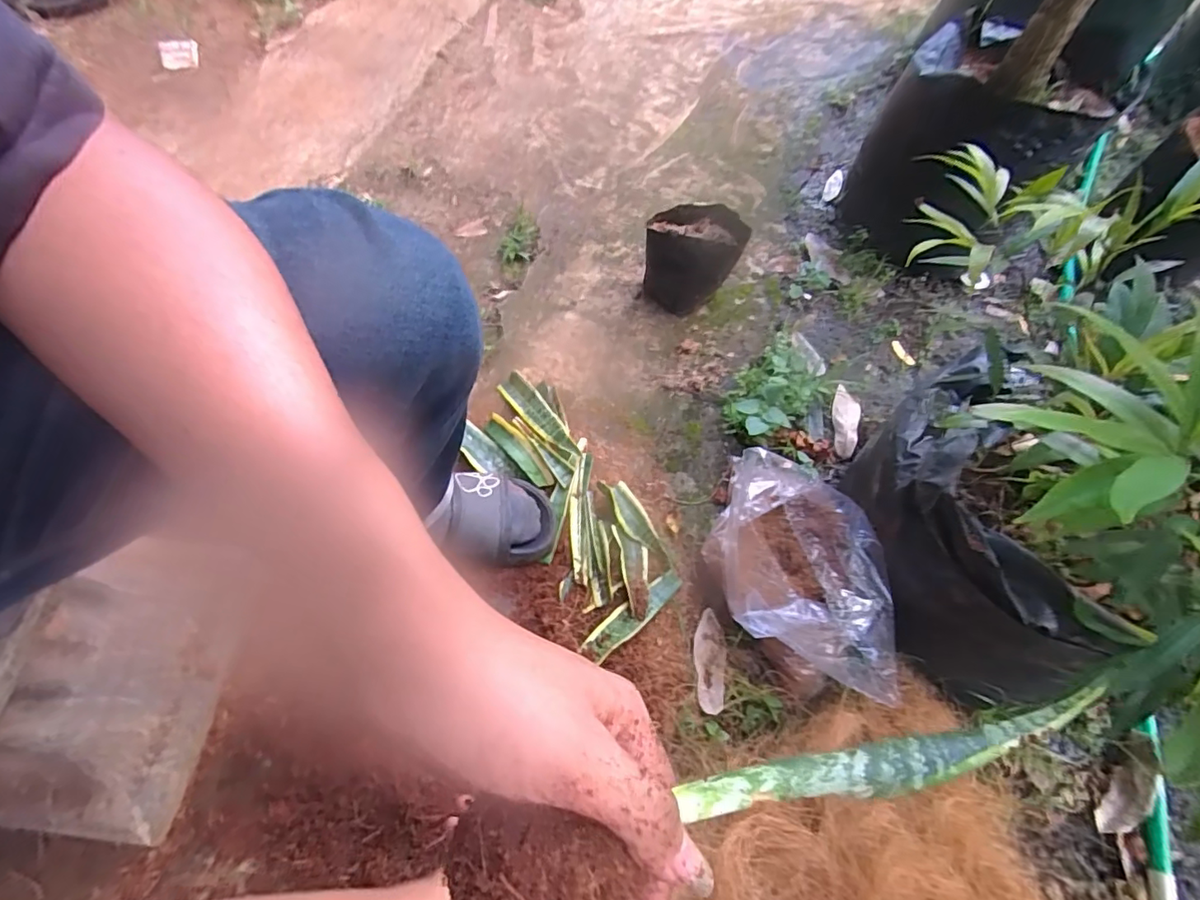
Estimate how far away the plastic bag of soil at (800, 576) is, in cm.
69.6
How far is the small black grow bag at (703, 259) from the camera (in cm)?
90.7
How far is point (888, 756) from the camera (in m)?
0.194
